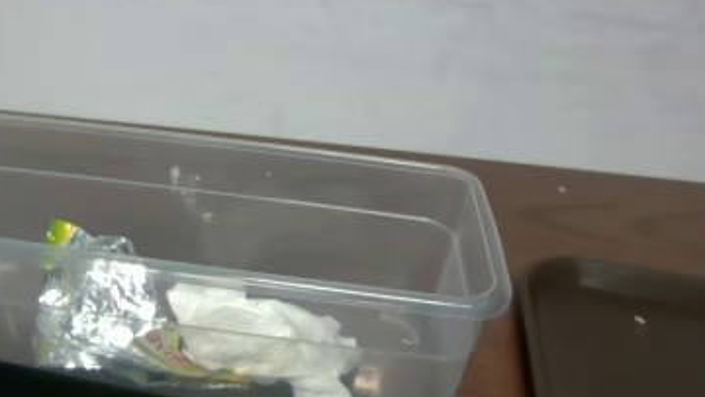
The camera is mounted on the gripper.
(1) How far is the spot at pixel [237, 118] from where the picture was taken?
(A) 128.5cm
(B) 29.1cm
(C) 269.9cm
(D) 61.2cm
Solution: D
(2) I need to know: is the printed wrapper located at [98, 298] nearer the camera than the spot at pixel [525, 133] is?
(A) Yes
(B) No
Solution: A
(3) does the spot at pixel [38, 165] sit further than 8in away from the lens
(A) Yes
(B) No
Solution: A
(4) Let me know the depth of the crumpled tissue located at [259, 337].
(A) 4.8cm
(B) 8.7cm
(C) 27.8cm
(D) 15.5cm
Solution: C
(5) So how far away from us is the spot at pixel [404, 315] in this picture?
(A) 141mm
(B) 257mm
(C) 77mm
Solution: B
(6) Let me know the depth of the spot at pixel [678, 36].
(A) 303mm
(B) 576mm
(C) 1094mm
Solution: B
